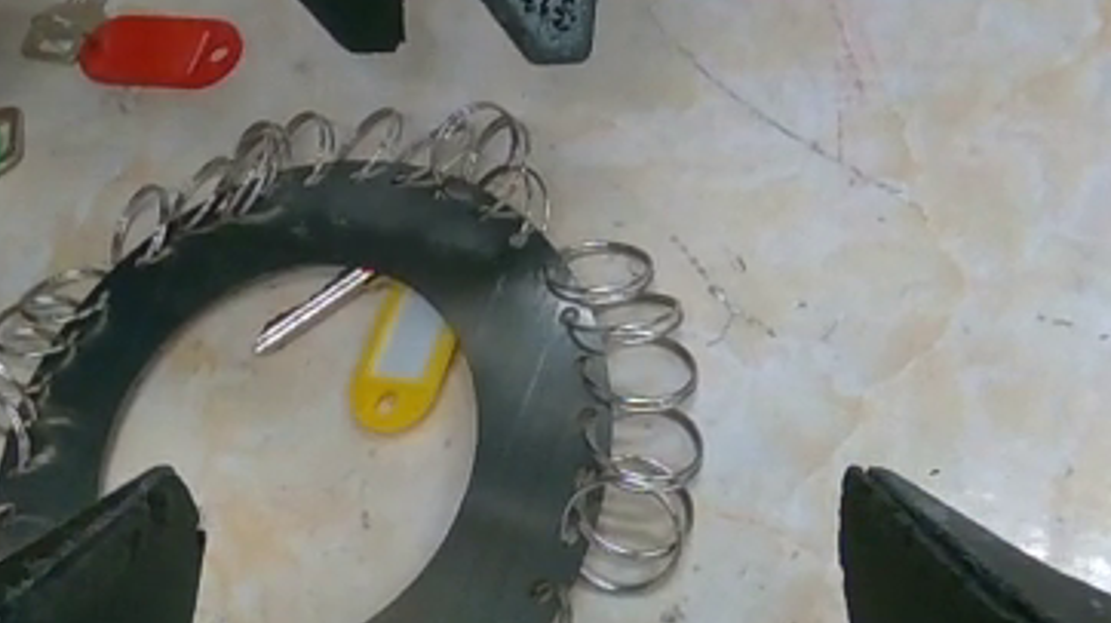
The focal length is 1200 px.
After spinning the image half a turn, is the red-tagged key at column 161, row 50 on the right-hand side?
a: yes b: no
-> a: yes
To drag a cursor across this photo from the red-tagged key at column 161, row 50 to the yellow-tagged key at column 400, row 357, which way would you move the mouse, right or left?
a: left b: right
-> b: right
